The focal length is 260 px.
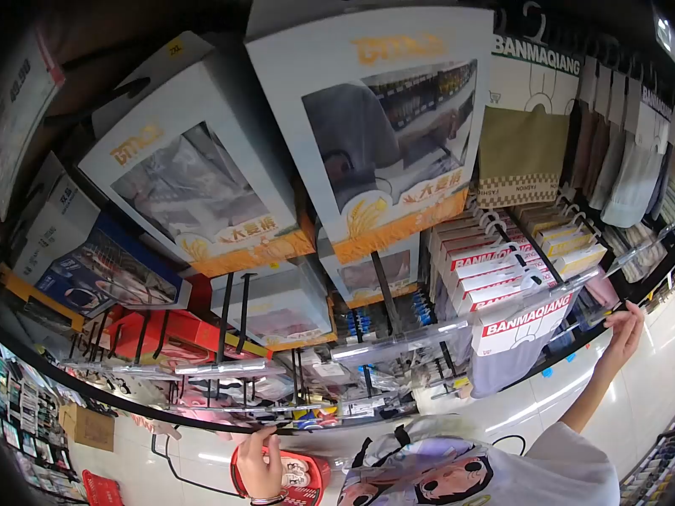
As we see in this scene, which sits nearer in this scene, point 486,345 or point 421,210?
point 421,210

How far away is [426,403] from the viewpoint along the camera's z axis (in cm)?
95.2

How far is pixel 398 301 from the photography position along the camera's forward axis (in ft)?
1.982

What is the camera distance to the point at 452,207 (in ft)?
0.716

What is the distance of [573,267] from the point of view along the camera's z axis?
236 mm

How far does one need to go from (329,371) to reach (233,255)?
1.595 feet

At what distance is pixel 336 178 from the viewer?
0.327 m

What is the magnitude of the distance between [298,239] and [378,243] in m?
0.070

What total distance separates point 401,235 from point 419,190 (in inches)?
2.06

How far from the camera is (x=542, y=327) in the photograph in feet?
0.759

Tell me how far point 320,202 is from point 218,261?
14.1 centimetres

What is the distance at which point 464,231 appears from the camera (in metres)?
0.314

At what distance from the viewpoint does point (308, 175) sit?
0.141 meters

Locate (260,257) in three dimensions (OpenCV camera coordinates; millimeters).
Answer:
(-73, 4, 240)

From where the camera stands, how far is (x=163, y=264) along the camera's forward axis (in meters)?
0.237

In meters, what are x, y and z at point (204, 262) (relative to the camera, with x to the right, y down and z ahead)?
(-0.135, 0.009, 0.239)

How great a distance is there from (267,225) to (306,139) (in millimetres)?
97

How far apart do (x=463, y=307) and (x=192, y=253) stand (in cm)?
29.7

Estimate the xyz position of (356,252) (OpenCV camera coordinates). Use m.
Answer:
(0.016, -0.001, 0.221)
